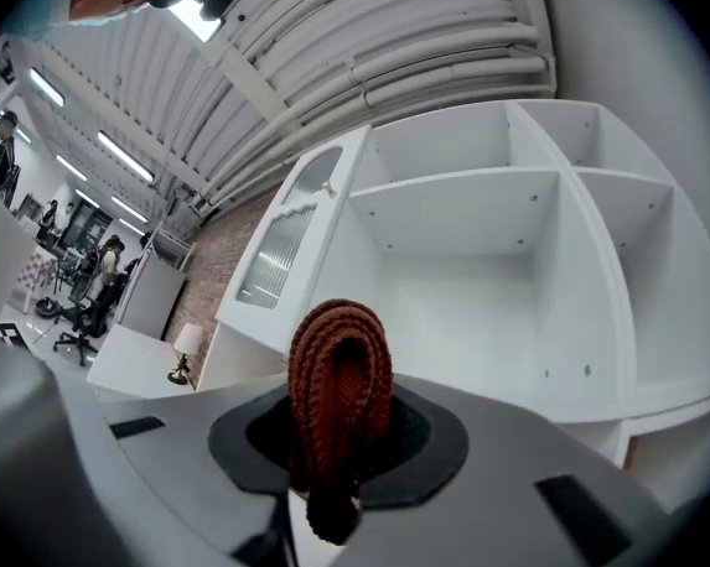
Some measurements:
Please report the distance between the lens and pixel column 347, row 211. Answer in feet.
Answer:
1.2
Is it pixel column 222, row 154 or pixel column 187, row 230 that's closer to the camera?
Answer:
pixel column 222, row 154
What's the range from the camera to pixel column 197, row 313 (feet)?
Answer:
4.2
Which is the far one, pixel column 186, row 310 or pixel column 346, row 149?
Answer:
pixel column 186, row 310
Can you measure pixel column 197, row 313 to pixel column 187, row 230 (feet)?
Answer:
10.3
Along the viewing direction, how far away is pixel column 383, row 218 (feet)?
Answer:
1.4
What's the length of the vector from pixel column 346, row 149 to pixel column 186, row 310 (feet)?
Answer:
6.8
